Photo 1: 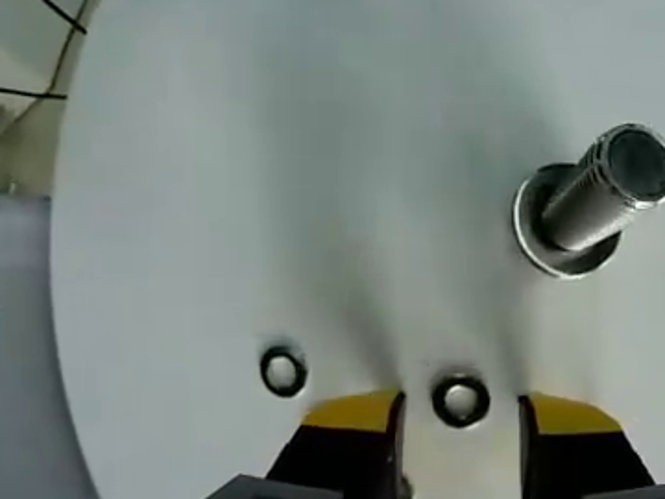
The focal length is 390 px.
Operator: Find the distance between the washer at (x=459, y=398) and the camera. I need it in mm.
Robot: approx. 122 millimeters
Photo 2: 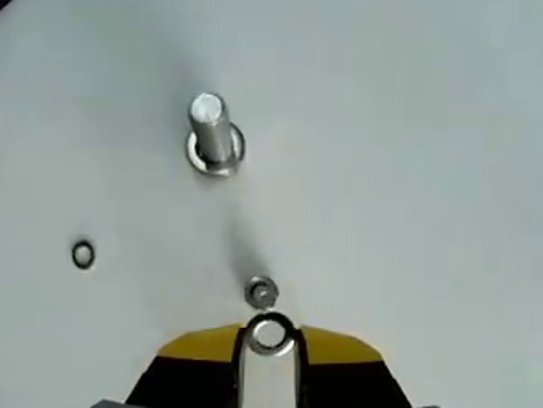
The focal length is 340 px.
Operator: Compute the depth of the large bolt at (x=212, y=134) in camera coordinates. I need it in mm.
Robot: approx. 162 millimeters
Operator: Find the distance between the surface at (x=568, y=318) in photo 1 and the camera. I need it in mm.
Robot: approx. 115 millimeters
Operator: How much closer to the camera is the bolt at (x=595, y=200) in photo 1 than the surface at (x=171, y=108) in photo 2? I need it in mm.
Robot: 159 millimeters
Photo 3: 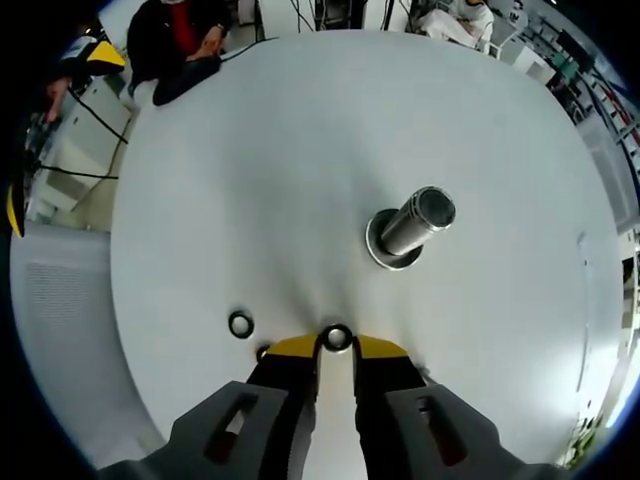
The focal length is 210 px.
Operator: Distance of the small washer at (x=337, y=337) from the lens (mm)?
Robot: approx. 125 millimeters
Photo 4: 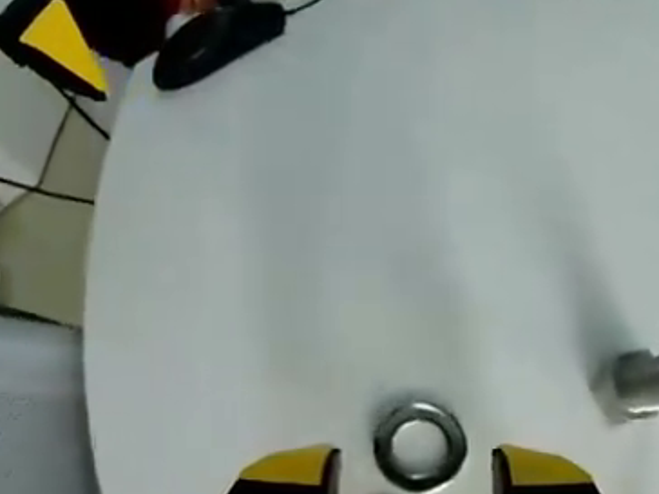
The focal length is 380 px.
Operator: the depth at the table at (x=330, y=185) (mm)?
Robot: approx. 193 millimeters
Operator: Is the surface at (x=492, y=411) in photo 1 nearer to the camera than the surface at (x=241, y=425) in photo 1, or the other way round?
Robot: the surface at (x=492, y=411) in photo 1
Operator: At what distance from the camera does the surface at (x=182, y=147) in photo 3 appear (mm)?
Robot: approx. 161 millimeters
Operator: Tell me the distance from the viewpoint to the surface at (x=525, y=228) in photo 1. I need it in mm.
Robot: approx. 110 millimeters
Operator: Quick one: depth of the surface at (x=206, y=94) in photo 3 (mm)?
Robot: approx. 179 millimeters
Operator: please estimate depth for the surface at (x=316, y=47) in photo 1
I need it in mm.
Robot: approx. 163 millimeters
